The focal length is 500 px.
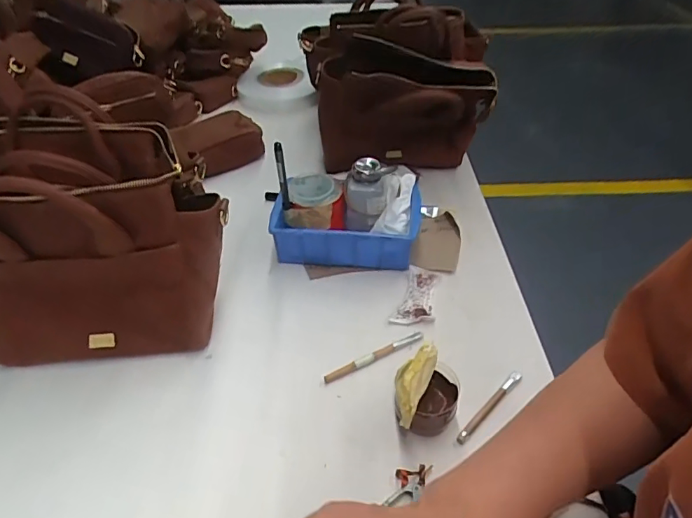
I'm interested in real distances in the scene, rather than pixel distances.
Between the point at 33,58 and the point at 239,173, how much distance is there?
0.431 meters

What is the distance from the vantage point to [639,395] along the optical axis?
1.083 ft

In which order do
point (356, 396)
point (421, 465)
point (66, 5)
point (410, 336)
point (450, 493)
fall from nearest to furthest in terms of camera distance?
point (450, 493) < point (421, 465) < point (356, 396) < point (410, 336) < point (66, 5)

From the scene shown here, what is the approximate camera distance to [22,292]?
1.740 ft

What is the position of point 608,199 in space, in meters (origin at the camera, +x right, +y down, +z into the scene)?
(1.309, -0.299, 2.498)

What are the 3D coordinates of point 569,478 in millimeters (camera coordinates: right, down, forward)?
(140, 137, 313)

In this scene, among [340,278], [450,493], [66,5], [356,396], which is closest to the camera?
[450,493]

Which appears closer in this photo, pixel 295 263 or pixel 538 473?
pixel 538 473

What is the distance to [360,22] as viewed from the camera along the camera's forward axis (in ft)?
2.945

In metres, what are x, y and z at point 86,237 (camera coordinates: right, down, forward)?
(-0.252, -0.021, 0.486)

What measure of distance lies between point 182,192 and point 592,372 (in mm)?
405

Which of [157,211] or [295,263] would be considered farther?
[295,263]

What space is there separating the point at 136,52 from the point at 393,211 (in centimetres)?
62.9

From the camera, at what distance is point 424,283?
663 mm

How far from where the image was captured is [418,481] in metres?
0.462

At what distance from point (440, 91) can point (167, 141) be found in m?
0.400

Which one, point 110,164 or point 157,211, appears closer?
point 157,211

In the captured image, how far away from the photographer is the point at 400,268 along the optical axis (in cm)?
69.4

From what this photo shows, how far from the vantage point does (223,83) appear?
110.4 cm

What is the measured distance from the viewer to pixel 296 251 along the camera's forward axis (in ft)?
2.251

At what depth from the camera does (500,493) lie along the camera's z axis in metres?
0.294

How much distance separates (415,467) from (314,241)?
0.308m

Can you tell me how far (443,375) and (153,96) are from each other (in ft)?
2.436
